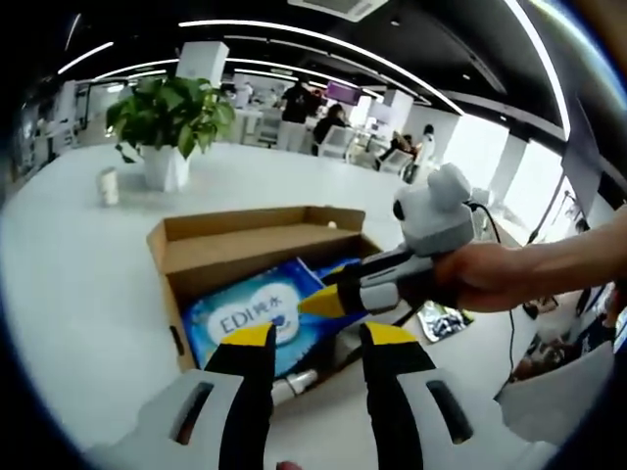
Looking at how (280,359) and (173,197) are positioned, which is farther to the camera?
(173,197)

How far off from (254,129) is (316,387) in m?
3.373

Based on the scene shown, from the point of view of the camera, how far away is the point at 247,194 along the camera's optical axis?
0.524 meters

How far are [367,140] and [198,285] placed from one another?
4313 mm

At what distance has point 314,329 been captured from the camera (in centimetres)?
20.4

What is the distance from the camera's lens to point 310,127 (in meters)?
2.705

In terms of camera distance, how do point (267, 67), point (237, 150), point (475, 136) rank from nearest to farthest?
point (237, 150) < point (475, 136) < point (267, 67)

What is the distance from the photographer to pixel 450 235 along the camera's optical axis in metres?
0.158

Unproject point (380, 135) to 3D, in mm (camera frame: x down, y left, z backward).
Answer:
(-1999, -1218, -3753)

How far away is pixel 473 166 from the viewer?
3984 mm

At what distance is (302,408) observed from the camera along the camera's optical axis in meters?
0.170

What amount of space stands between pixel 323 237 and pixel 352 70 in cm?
644.8

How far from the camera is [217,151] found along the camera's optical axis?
0.779 metres

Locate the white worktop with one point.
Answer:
(78, 264)

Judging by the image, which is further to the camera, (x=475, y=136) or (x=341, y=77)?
(x=341, y=77)

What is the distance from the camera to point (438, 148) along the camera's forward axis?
15.892ft

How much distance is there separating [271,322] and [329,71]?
22.605 feet

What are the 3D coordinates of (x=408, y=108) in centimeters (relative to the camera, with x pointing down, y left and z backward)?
(-399.8, -277.6, -528.3)
